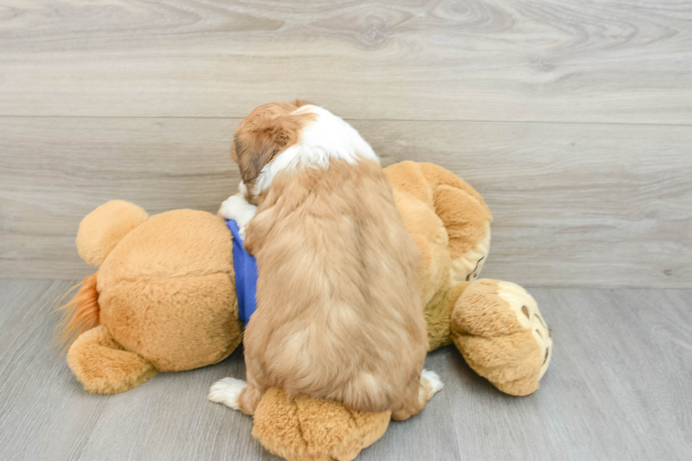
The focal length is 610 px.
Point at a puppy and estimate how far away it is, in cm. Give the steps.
Position in the image: (325, 268)
Edge pixels: (289, 104), (356, 409)
Span in pixels = sqrt((356 - 289)^2 + (409 - 104)^2) = 312 px
Physical span ≈ 26.7 cm
Distance = focal length * physical span / span in pixels = 610 * 26.7 / 312 = 52.2 cm
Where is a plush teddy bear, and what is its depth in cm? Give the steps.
Position in the image: (205, 327)
Edge pixels: (67, 310), (537, 306)
Span in pixels = sqrt((537 - 67)^2 + (310 - 306)^2) = 470 px
Physical span ≈ 47.4 cm
Distance = focal length * physical span / span in pixels = 610 * 47.4 / 470 = 61.5 cm
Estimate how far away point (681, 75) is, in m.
0.69
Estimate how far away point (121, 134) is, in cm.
70.3
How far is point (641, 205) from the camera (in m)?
0.75
